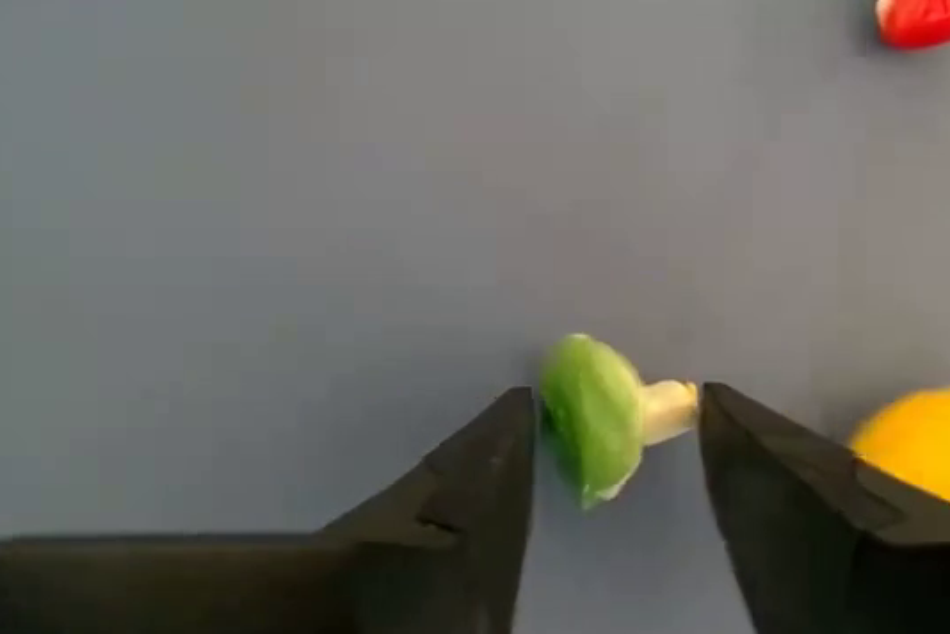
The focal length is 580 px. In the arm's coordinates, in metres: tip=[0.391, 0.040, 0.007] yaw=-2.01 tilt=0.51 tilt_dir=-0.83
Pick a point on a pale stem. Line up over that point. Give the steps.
Pale stem: pixel (668, 412)
Going straight down, the gripper lands at: (607, 417)
Error right in the picture ≈ 0.009 m
Error up in the picture ≈ 0.001 m
Picture right, in the arm's axes = (cos(yaw), sin(yaw)) = (cos(-2.01), sin(-2.01)) = (-0.425, -0.905)
Picture up, in the arm's axes = (-sin(yaw), cos(yaw)) = (0.905, -0.425)
Move = error right * picture right + error up * picture up = 0.009 * (-0.425, -0.905) + 0.001 * (0.905, -0.425) = (-0.003, -0.009) m
Goal = tip + move = (0.391, 0.040) + (-0.003, -0.009) = (0.388, 0.031) m
Length of the move = sqrt((-0.003)^2 + (-0.009)^2) = 0.009 m
Lined up before moving (within 0.02 m)? 0.009 < 0.02, so yes
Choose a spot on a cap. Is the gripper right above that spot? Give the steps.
Cap: pixel (563, 410)
Going straight down, the gripper lands at: (607, 417)
Error right in the picture ≈ -0.010 m
Error up in the picture ≈ 0.001 m
Picture right, in the arm's axes = (cos(yaw), sin(yaw)) = (cos(-2.01), sin(-2.01)) = (-0.425, -0.905)
Picture up, in the arm's axes = (-sin(yaw), cos(yaw)) = (0.905, -0.425)
Move = error right * picture right + error up * picture up = -0.010 * (-0.425, -0.905) + 0.001 * (0.905, -0.425) = (0.005, 0.009) m
Goal = tip + move = (0.391, 0.040) + (0.005, 0.009) = (0.396, 0.049) m
Length of the move = sqrt(0.005^2 + 0.009^2) = 0.010 m
Lined up (within 0.02 m)? 0.010 < 0.02, so yes
